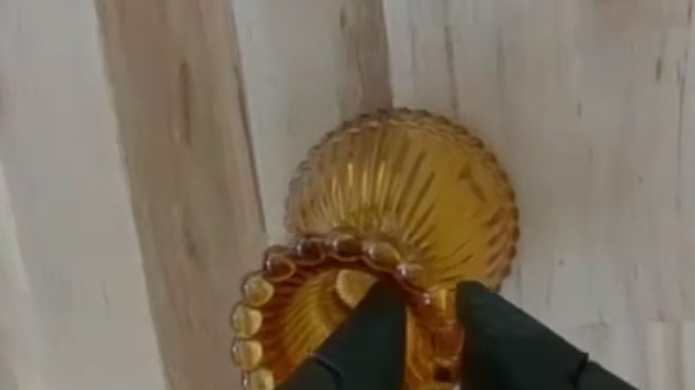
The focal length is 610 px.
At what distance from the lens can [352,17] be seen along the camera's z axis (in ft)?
0.581

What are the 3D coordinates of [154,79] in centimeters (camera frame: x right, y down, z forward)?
(-5.9, -3.6, 19.1)

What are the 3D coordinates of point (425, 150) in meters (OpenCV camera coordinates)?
(0.020, -0.012, 0.157)

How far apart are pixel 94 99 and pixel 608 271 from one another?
0.167m

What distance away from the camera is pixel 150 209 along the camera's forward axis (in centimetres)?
19.9

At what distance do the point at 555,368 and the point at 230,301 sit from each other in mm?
143

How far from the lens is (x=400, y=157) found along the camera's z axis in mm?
152

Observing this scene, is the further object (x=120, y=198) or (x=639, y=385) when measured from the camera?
(x=120, y=198)

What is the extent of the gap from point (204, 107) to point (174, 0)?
0.033m

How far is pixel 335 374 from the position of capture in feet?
0.231

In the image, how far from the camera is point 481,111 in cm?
17.5

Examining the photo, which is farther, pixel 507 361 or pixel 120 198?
pixel 120 198

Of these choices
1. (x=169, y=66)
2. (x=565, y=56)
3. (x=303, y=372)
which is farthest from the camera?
(x=169, y=66)

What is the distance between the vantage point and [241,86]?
0.611 feet

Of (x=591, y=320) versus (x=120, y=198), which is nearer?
(x=591, y=320)

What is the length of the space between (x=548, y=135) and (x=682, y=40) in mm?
43

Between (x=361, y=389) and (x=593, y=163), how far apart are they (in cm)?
12.9

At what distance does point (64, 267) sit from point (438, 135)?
0.134 m

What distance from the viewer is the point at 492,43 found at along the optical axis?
0.171 meters

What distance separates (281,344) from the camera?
0.117m

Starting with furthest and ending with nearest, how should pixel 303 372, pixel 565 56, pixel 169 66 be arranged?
pixel 169 66, pixel 565 56, pixel 303 372

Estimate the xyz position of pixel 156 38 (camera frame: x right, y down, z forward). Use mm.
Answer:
(-58, -48, 189)

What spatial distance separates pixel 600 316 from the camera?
178 millimetres
